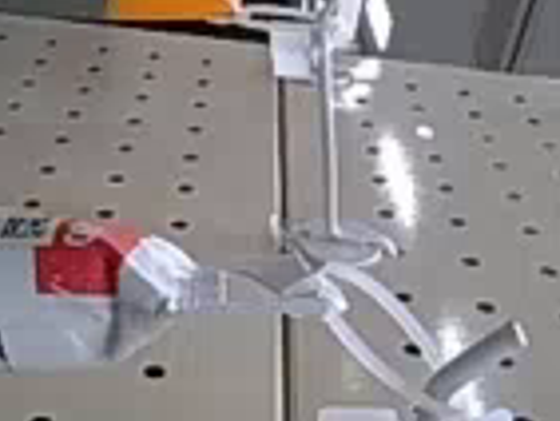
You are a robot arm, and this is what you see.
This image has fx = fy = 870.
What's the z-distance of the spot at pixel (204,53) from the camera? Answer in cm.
49.4
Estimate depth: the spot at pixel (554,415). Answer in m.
0.276
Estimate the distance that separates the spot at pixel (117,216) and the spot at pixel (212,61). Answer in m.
0.174
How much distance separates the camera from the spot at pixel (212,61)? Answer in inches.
19.1
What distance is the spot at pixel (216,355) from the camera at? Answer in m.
0.272
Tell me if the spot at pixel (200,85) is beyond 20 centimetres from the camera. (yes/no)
yes
